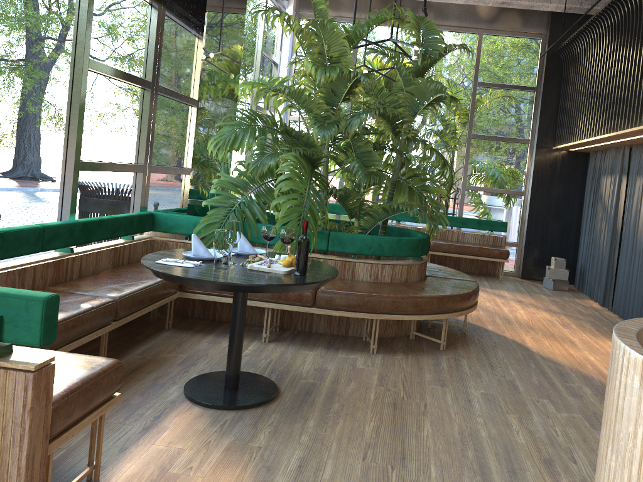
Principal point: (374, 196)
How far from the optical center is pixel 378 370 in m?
3.85

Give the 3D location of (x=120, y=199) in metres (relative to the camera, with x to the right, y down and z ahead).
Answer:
(-2.05, 0.02, 4.50)

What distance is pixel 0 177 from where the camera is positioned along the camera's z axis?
10.4 ft

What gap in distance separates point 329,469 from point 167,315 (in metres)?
2.26

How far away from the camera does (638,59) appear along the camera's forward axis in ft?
18.1

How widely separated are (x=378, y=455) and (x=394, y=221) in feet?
20.6

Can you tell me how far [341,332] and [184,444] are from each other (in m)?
2.09

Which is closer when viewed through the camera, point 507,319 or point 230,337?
point 230,337

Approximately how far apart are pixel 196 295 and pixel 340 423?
1.71 metres

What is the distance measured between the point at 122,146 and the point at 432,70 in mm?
5482

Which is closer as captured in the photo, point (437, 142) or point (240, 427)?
point (240, 427)

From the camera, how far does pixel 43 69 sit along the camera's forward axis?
11.2 feet

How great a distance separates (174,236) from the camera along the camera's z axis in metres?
4.76

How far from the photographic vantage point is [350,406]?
3205 mm

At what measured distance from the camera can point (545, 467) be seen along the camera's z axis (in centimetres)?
273

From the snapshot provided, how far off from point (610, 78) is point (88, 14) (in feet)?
17.3

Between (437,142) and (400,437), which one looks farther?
(437,142)

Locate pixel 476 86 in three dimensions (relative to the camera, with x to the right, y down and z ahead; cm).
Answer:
(159, -172, 868)

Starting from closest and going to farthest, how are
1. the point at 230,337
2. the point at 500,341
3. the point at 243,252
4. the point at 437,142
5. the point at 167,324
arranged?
1. the point at 230,337
2. the point at 243,252
3. the point at 167,324
4. the point at 500,341
5. the point at 437,142

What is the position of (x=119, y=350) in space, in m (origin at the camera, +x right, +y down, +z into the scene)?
(-1.70, 1.03, 3.71)

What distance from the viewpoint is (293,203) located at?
426 centimetres

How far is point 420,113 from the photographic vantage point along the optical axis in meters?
8.82

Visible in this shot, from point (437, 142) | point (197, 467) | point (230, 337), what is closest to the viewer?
point (197, 467)
